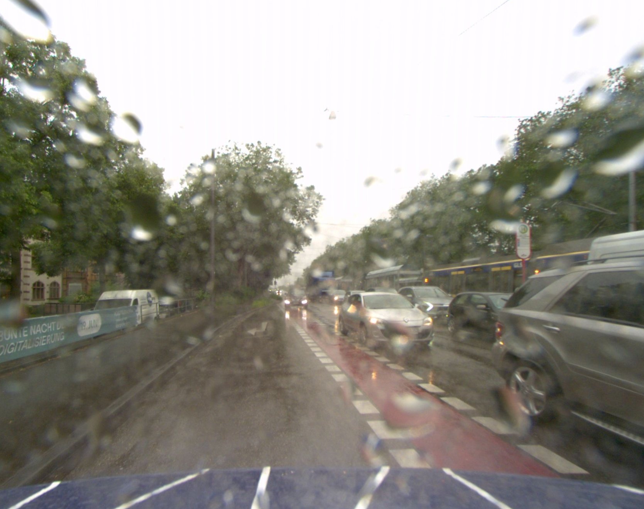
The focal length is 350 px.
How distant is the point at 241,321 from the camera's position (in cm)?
1726

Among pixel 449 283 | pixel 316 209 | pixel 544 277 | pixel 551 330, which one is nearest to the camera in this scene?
pixel 551 330

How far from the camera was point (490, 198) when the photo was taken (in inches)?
1637

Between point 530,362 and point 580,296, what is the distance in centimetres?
80

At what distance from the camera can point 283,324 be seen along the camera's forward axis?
16.0 metres

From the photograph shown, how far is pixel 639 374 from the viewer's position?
3.04 metres

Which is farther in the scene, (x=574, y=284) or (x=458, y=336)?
(x=458, y=336)

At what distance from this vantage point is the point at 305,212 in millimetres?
44062

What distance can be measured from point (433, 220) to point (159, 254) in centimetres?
4385

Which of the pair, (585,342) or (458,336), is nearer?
(585,342)

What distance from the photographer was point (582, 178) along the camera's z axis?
41.1m

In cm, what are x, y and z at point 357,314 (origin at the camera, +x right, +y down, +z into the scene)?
(95, 175, 1034)

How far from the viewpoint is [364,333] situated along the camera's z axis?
9407mm

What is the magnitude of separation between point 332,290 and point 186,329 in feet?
84.0

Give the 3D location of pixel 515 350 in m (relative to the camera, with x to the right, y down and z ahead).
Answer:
(2.15, 1.12, 4.31)

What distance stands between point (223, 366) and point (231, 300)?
25.9m

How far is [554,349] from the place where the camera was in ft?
12.6

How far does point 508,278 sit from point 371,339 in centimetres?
1318

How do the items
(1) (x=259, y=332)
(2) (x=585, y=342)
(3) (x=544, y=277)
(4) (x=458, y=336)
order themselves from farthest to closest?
1. (3) (x=544, y=277)
2. (1) (x=259, y=332)
3. (4) (x=458, y=336)
4. (2) (x=585, y=342)

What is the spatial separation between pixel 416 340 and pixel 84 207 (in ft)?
58.4

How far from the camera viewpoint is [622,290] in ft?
11.6

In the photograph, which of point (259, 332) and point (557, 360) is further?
point (259, 332)

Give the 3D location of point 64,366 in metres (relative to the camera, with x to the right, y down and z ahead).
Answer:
(-5.33, 2.30, 6.34)
